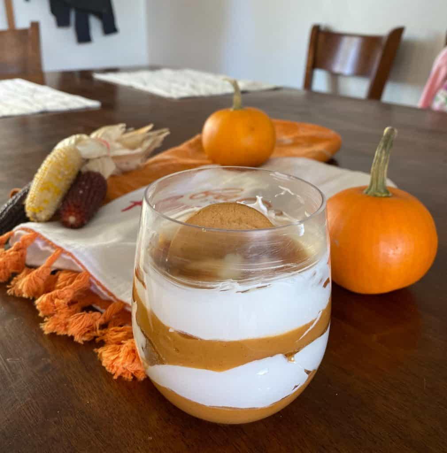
[request] Sanity check: how long is the large orange pumpkin at pixel (379, 233) really in centimetres? Round it.
[reply] 11
[request] What would a ruler say the gingersnap cookie at pixel (215, 242) is, lengthwise in centimetres? Round it.
[reply] 5
[request] Can I get the width of the stemless wine glass at pixel (231, 293) in centimetres? Round it.
[reply] 10
[request] Tell me how wide the large orange pumpkin at pixel (379, 233) is. Answer in centimetres. Round it.
[reply] 7
